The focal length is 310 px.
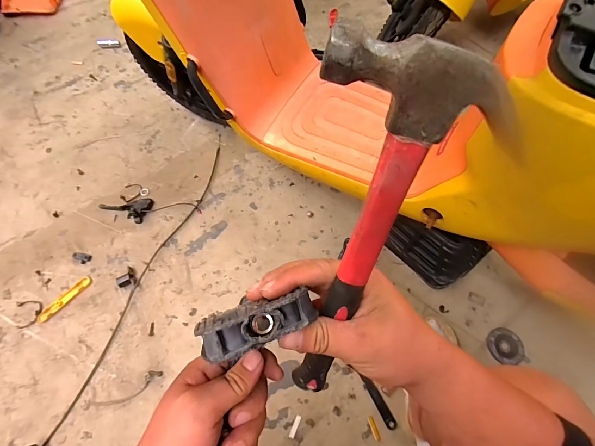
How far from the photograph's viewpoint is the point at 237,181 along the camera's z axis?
100.8 cm

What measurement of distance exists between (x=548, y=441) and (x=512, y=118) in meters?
0.346

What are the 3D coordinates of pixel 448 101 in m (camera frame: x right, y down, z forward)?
(0.065, -0.052, 0.133)

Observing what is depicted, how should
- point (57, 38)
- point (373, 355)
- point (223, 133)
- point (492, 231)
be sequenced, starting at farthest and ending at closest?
point (57, 38)
point (223, 133)
point (492, 231)
point (373, 355)

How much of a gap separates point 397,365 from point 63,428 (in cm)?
90.1

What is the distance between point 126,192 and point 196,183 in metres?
0.216

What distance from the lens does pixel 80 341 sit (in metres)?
0.814

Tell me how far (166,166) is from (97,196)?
9.03 inches

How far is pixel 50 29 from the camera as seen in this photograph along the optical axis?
52.07 inches

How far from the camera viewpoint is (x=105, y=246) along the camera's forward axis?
0.918m

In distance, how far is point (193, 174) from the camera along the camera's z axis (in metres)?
1.024

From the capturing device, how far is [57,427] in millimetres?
738

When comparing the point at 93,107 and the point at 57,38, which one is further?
the point at 57,38

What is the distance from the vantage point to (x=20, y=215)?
3.145 ft

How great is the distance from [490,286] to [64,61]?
5.707 ft

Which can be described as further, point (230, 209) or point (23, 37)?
point (23, 37)

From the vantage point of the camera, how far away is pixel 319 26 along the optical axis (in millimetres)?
1332

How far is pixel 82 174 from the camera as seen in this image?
101.6cm

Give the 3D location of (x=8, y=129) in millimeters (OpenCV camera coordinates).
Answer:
(-1005, -325, 1084)

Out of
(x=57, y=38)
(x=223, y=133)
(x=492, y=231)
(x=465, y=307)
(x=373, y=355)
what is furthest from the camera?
(x=57, y=38)

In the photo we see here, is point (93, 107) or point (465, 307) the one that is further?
point (93, 107)

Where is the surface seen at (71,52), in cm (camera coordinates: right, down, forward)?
(-91.8, -69.3, 126.4)

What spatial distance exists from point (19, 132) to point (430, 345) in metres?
1.414
